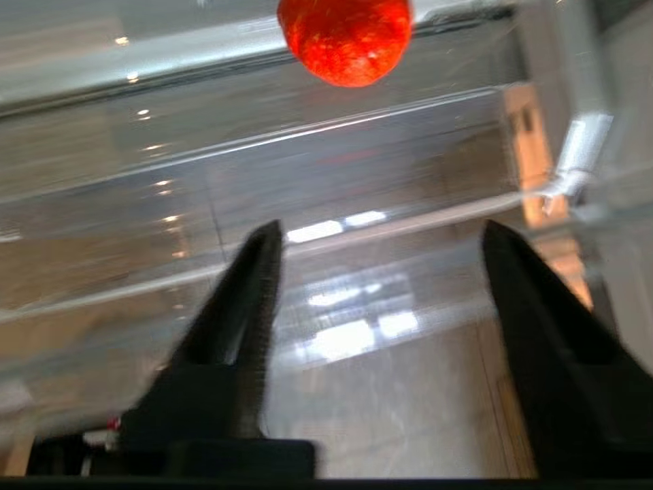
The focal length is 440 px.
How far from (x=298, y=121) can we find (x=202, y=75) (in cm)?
8.3

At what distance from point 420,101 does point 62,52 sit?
271 millimetres

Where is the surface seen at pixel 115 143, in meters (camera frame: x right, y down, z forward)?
(-0.167, -0.080, 0.357)

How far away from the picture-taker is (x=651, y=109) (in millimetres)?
247

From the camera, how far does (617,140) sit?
0.282 meters

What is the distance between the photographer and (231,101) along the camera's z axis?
363mm

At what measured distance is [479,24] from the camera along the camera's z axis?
1.239 feet

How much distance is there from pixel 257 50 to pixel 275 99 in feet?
0.134

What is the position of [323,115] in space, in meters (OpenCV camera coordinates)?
(-0.003, -0.110, 0.373)

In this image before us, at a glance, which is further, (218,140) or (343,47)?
(218,140)

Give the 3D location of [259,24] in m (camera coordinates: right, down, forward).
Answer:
(-0.048, -0.158, 0.317)

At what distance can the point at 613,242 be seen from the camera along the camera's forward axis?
31.6cm

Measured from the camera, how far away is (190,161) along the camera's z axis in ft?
1.201

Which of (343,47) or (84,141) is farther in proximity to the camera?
(84,141)

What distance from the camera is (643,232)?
0.925 ft

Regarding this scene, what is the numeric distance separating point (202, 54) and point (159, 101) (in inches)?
2.24

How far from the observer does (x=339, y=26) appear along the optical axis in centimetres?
23.8

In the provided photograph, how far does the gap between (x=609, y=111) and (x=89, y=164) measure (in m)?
0.382

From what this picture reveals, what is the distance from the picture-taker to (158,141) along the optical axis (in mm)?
360

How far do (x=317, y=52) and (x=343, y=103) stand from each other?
0.414 ft
